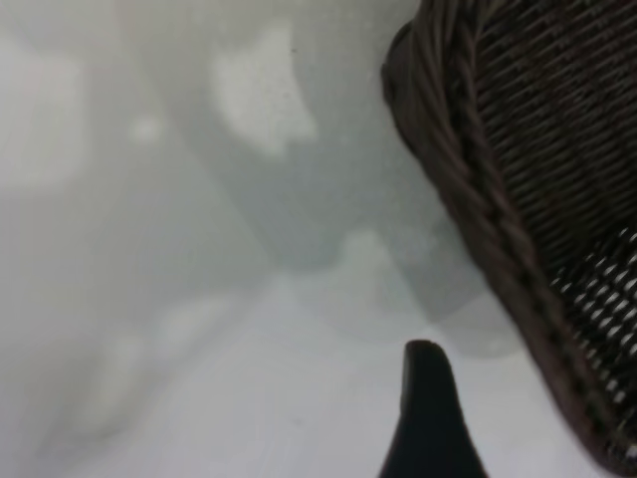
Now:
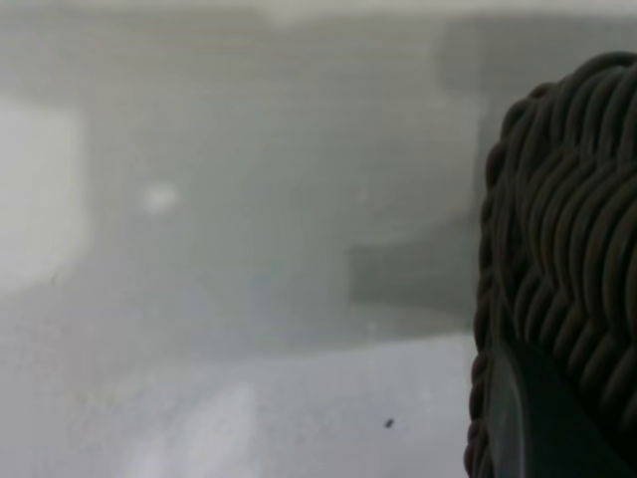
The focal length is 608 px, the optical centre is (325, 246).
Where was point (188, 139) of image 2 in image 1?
out of view
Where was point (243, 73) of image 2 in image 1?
out of view
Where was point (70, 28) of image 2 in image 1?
out of view
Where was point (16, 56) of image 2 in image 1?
out of view
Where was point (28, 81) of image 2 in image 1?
out of view
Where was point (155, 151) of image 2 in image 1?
out of view
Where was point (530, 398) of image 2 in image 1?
on the gripper
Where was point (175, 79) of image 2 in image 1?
out of view
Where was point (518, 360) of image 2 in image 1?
on the gripper
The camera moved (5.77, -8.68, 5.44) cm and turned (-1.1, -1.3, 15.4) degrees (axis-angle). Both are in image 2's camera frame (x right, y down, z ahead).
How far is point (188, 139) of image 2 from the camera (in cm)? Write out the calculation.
Match in image 1: out of view, so can't triangulate
Depth by eye ≈ 20.1 cm
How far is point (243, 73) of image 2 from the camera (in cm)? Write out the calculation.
Match in image 1: out of view, so can't triangulate
Depth by eye ≈ 20.3 cm
